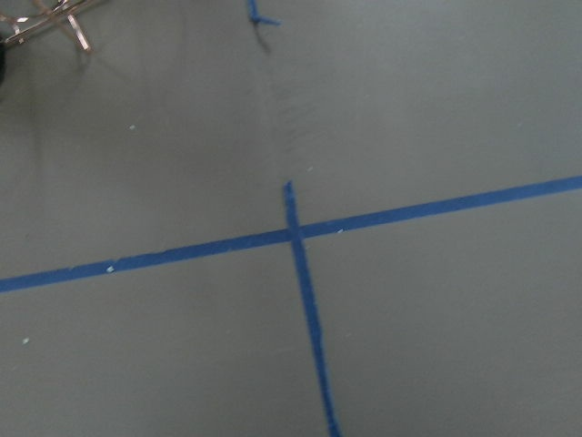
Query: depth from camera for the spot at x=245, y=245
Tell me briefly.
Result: About 31.2 cm from the camera.
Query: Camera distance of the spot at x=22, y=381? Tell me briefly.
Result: Roughly 29.9 cm from the viewpoint.
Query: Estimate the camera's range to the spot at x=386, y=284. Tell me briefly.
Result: 31.0 cm or so.
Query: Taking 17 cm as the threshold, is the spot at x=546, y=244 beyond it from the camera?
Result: yes
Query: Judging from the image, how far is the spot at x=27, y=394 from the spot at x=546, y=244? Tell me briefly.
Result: Around 39.2 cm.
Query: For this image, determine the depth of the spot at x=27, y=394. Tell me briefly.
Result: 29.8 cm from the camera.
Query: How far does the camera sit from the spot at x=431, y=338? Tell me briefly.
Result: I'd say 30.4 cm.
